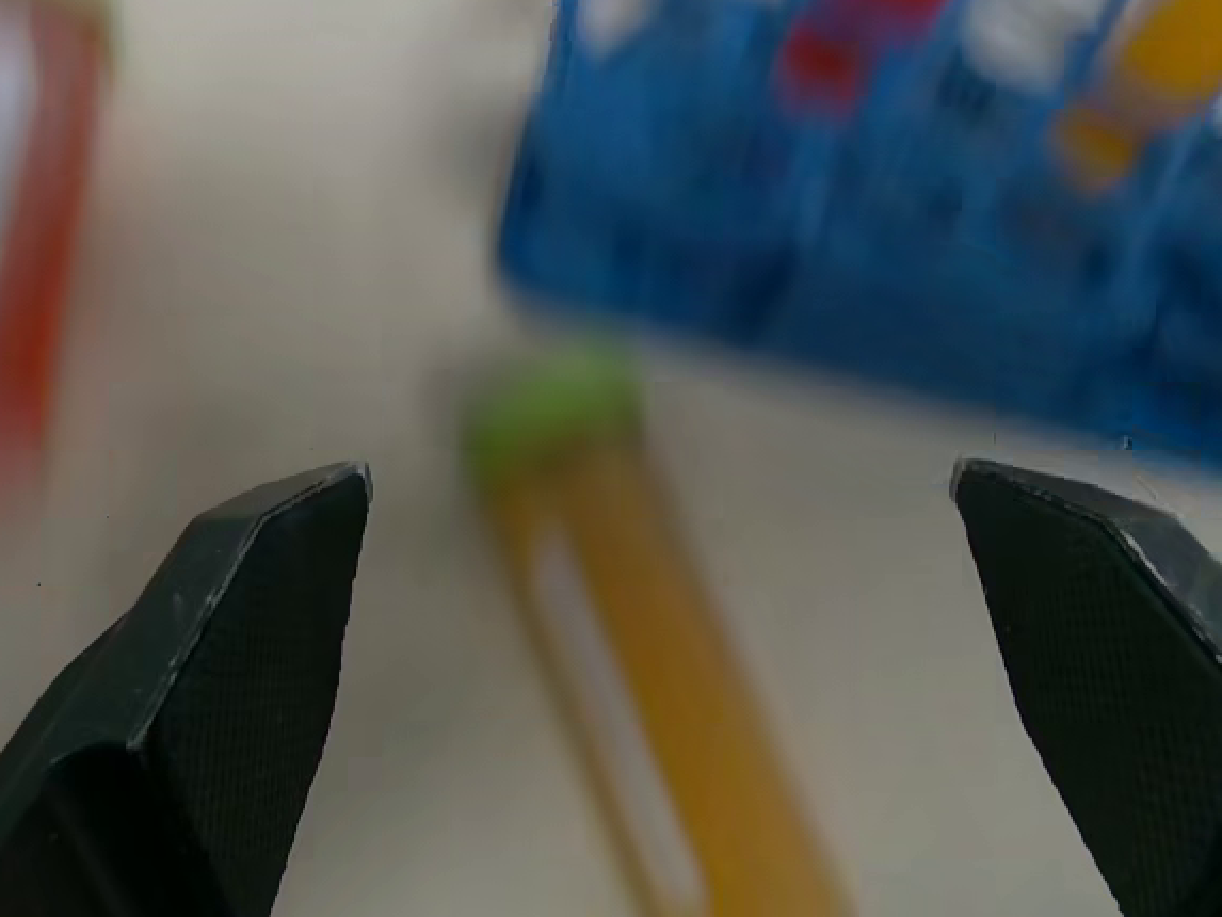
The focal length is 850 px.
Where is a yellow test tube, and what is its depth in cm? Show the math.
Location: (702, 805)
Endpoints: (564, 698), (722, 633)
Size in pixels = √((722 − 564)² + (698 − 633)²) = 171 px
Actual size ≈ 3.3 cm
Depth = focal length × actual size / size in pixels = 850 × 3.3 / 171 = 16.4 cm
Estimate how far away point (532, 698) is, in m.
0.148
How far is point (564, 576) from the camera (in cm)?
15.9
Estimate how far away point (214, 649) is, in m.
0.064
